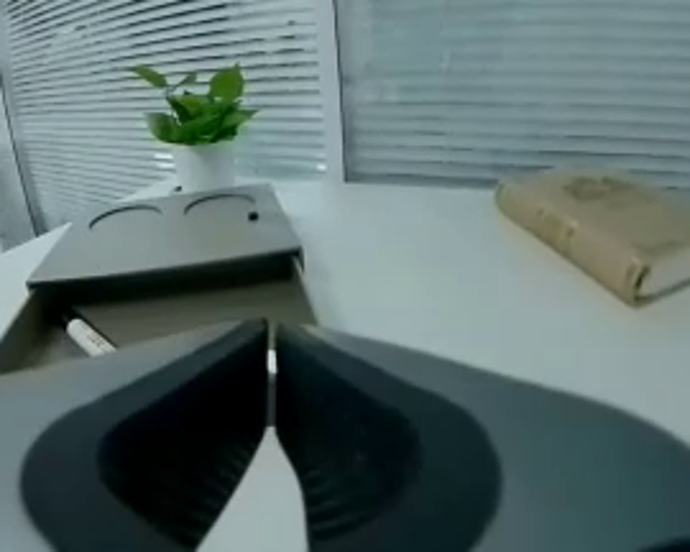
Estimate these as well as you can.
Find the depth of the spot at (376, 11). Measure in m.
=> 0.460
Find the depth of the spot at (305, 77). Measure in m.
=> 0.544
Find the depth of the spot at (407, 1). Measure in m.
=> 0.441
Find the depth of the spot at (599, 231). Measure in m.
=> 0.332
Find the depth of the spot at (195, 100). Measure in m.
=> 0.485
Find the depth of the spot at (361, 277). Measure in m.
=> 0.380
